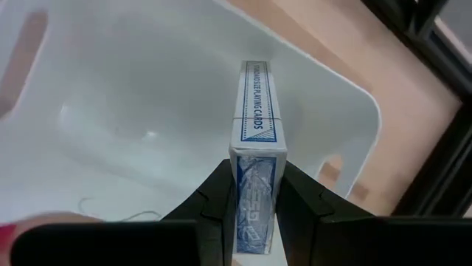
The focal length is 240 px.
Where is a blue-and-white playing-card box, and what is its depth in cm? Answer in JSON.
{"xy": [254, 148], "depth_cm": 7.8}
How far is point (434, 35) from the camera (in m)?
0.227
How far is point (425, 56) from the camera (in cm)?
24.1
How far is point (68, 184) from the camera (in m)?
0.186
